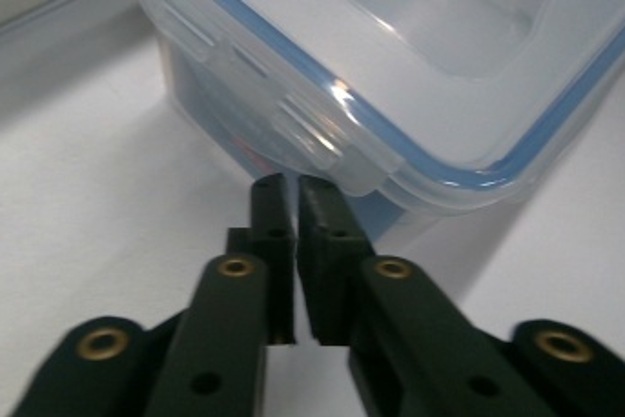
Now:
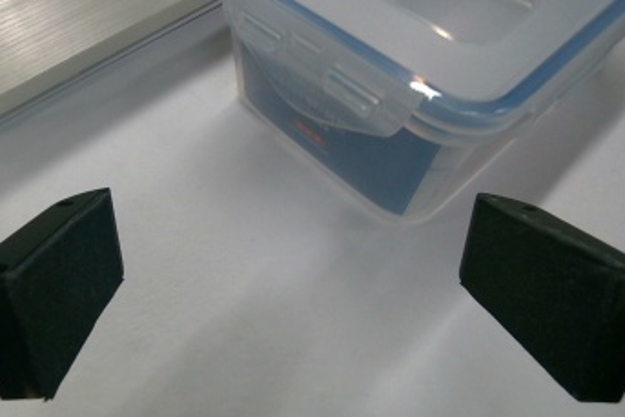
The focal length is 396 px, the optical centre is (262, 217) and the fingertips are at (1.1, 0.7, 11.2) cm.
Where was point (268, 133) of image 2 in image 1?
[202, 143]
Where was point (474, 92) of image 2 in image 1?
[459, 152]
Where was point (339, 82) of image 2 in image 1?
[292, 119]
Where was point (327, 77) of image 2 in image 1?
[275, 109]
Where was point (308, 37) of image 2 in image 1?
[251, 51]
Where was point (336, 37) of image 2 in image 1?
[288, 60]
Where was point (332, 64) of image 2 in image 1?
[282, 94]
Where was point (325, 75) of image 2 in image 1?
[273, 106]
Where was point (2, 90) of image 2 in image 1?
out of view
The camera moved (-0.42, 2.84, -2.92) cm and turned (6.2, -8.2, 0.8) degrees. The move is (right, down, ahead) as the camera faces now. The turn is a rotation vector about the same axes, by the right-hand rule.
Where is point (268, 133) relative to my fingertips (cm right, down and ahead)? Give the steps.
Same point in image 1: (202, 143)
Lens distortion: small
Without the rotation = (202, 143) rotated by (-6.2, 8.2, -0.8) degrees = (259, 188)
Parallax in y = 188 - 133 = 55 px
Pixels from centre = 188 - 217 = -29 px
Depth = (focal length * move down - pixels from centre * move ahead) / parallax = (396 * 2.84 - (-29) * (-2.92)) / 55 = (1124.64 - 84.68) / 55 = 1039.96 / 55 = 18.9 cm
Right of the camera = (x - centre x) * depth / focal length = (268 - 262) * 18.9 / 396 = 0.3 cm
Down from the camera = (y - centre y) * depth / focal length = (133 - 217) * 18.9 / 396 = -4.0 cm
Offset = (right, down, depth) - fingertips = (0.3, -4.0, 18.9) - (1.1, 0.7, 11.2) = (-0.8, -4.7, 7.7) cm
Would closing now pinch that exact spot? no
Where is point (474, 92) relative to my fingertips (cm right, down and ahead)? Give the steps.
Same point in image 1: (459, 152)
Lens distortion: small
Without the rotation = (459, 152) rotated by (-6.2, 8.2, -0.8) degrees = (532, 188)
Parallax in y = 188 - 92 = 96 px
Pixels from centre = 188 - 217 = -29 px
Depth = (focal length * move down - pixels from centre * move ahead) / parallax = (396 * 2.84 - (-29) * (-2.92)) / 96 = (1124.64 - 84.68) / 96 = 1039.96 / 96 = 10.8 cm
Right of the camera = (x - centre x) * depth / focal length = (474 - 262) * 10.8 / 396 = 5.8 cm
Down from the camera = (y - centre y) * depth / focal length = (92 - 217) * 10.8 / 396 = -3.4 cm
Offset = (right, down, depth) - fingertips = (5.8, -3.4, 10.8) - (1.1, 0.7, 11.2) = (4.7, -4.1, -0.4) cm
Would closing now pinch that exact spot? no
